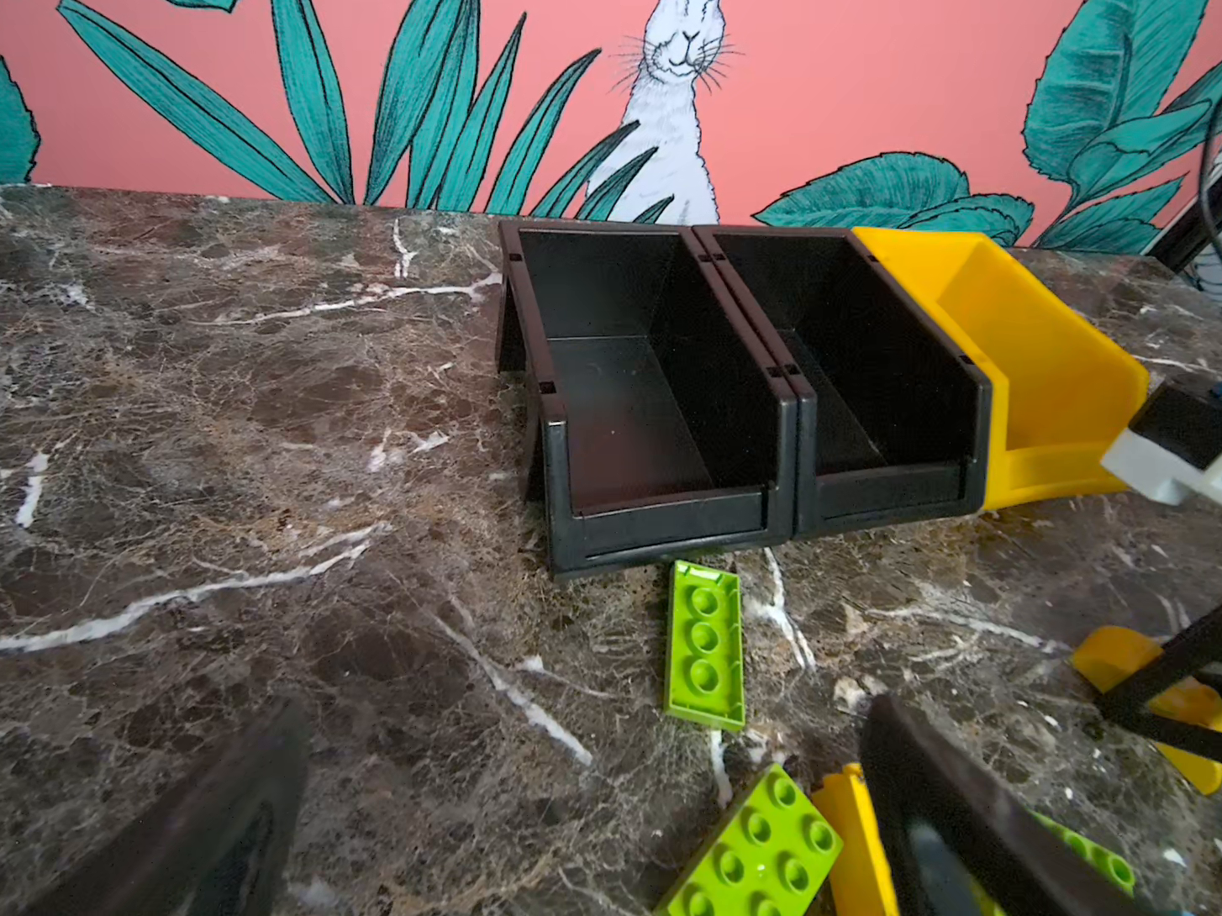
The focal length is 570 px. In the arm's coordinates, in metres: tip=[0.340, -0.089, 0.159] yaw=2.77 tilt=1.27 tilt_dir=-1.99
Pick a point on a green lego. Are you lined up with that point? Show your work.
Green lego: at (704, 641)
Going straight down, the gripper lands at: (500, 886)
Offset right in the image ≈ 0.083 m
Offset up in the image ≈ 0.081 m
Image right, in the arm's axes = (cos(yaw), sin(yaw)) = (cos(2.77), sin(2.77)) = (-0.932, 0.363)
Image up, in the arm's axes = (-sin(yaw), cos(yaw)) = (-0.363, -0.932)
Move = offset right × image right + offset up × image up = 0.083 × (-0.932, 0.363) + 0.081 × (-0.363, -0.932) = (-0.107, -0.045) m
New position = tip + move = (0.340, -0.089) + (-0.107, -0.045) = (0.233, -0.134) m
Distance to move = √((-0.107)² + (-0.045)²) = 0.116 m
Lined up (within 0.02 m)? 0.116 ≥ 0.02, so no
